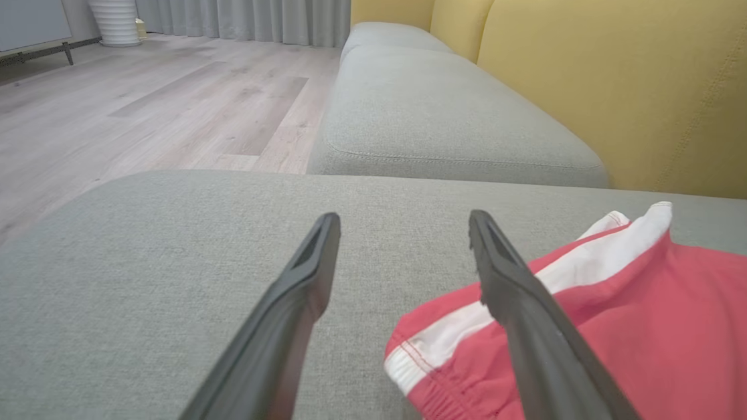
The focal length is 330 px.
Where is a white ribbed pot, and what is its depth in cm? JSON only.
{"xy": [112, 7], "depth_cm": 239.0}
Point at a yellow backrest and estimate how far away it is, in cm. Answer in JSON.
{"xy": [674, 61], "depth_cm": 54.0}
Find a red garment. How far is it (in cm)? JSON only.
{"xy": [686, 315], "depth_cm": 19.7}
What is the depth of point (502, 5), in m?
1.266
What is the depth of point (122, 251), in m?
0.250
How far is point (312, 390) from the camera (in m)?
0.172
